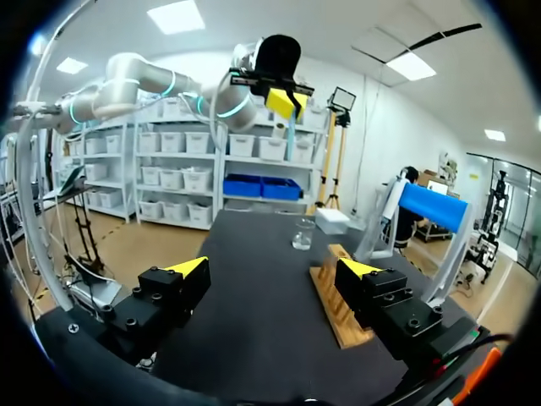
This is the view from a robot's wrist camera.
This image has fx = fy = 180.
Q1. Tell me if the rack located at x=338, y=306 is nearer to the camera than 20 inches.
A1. yes

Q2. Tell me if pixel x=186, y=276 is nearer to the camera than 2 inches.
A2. no

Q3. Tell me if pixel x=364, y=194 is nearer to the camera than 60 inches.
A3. no

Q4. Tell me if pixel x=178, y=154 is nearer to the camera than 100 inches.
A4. yes

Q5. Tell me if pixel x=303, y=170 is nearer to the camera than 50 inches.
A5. no

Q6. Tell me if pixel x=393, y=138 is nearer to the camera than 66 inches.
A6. no

